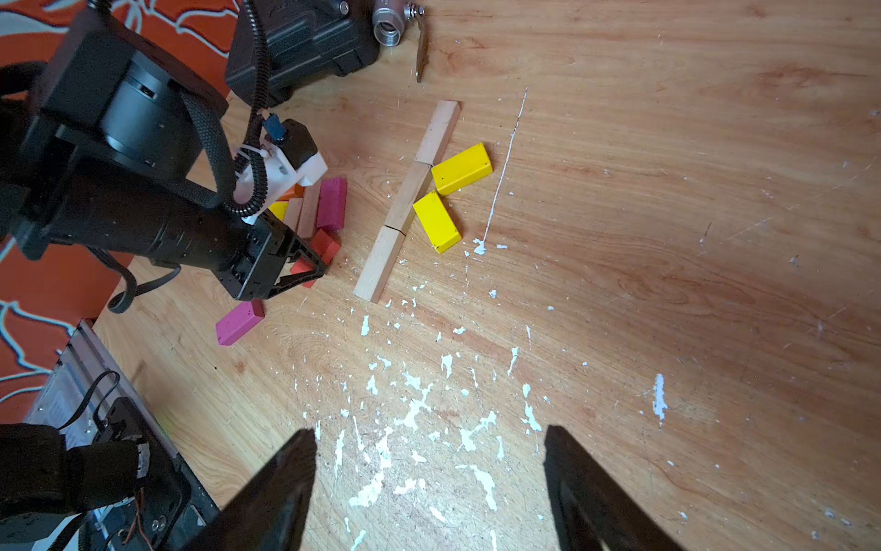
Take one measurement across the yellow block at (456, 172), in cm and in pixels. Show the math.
Physical size ≈ 5.9 cm
Edges: (435, 183), (488, 156)
Size in the image = sqrt((488 - 435)^2 + (183 - 156)^2) = 59 px
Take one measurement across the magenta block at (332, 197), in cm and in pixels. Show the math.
Physical size ≈ 6.5 cm
Edges: (329, 231), (334, 178)
Size in the image = sqrt((334 - 329)^2 + (231 - 178)^2) = 53 px
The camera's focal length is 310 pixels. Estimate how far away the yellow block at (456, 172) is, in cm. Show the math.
Distance from the camera = focal length * physical size / size in the image = 310 * 5.9 / 59 = 31.0 cm
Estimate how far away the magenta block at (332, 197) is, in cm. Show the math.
Distance from the camera = focal length * physical size / size in the image = 310 * 6.5 / 53 = 38.0 cm
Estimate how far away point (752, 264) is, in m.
0.22
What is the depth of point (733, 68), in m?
0.27
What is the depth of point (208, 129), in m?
0.20
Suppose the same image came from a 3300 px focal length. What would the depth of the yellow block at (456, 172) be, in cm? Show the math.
Distance from the camera = focal length * physical size / size in the image = 3300 * 5.9 / 59 = 330.0 cm
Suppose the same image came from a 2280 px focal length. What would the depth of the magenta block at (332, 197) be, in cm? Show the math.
Distance from the camera = focal length * physical size / size in the image = 2280 * 6.5 / 53 = 279.6 cm
